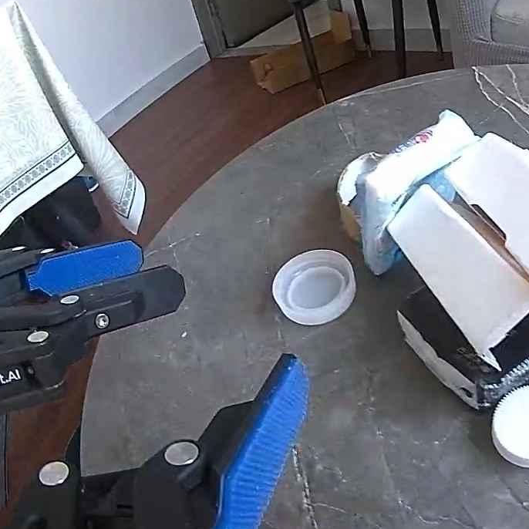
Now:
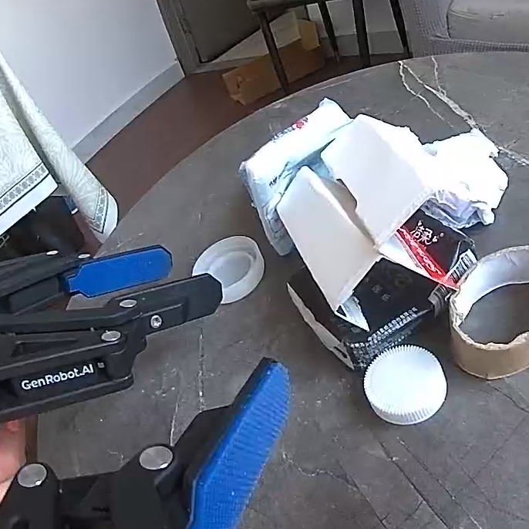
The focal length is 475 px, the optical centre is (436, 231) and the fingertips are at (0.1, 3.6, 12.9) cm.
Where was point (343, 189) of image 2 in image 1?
[480, 216]
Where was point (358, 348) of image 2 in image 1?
[491, 390]
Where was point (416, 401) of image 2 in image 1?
out of view
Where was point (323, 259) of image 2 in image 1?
[460, 292]
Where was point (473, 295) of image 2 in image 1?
out of view
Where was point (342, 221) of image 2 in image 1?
[483, 251]
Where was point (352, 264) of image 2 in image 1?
[503, 302]
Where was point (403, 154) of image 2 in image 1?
out of view
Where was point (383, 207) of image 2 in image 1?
out of view
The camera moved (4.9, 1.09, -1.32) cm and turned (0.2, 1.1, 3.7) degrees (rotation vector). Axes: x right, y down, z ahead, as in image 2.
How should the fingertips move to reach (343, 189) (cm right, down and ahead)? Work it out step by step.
Same point in image 1: (480, 216)
Lens distortion: small
Without the rotation = (480, 216) rotated by (-0.2, -1.1, -3.7) degrees = (470, 215)
Shift in x = 470 - 343 = 127 px
Pixels from centre = 470 - 436 = 34 px
Depth = (focal length · move right - pixels from centre · move ahead) / shift = (475 · 4.9 - 34 · (-1.32)) / 127 = (2327.5 - (-44.88)) / 127 = 2372.38 / 127 = 18.7 cm
Right of the camera = (x - centre x) · depth / focal length = (343 - 436) · 18.7 / 475 = -3.7 cm
Down from the camera = (y - centre y) · depth / focal length = (189 - 231) · 18.7 / 475 = -1.7 cm
Offset = (right, down, depth) - fingertips = (-3.7, -1.7, 18.7) - (0.1, 3.6, 12.9) = (-3.8, -5.3, 5.8) cm
Between the fingers? no
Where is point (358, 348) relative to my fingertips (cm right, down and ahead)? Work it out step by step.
Same point in image 1: (491, 390)
Lens distortion: small
Without the rotation = (491, 390) rotated by (-0.2, -1.1, -3.7) degrees = (492, 388)
Shift in x = 492 - 358 = 134 px
Pixels from centre = 492 - 436 = 56 px
Depth = (focal length · move right - pixels from centre · move ahead) / shift = (475 · 4.9 - 56 · (-1.32)) / 134 = (2327.5 - (-73.92)) / 134 = 2401.42 / 134 = 17.9 cm
Right of the camera ≈ -3.0 cm
Down from the camera ≈ 4.6 cm
Offset = (right, down, depth) - fingertips = (-3.0, 4.6, 17.9) - (0.1, 3.6, 12.9) = (-3.1, 1.0, 5.0) cm
Between the fingers? no
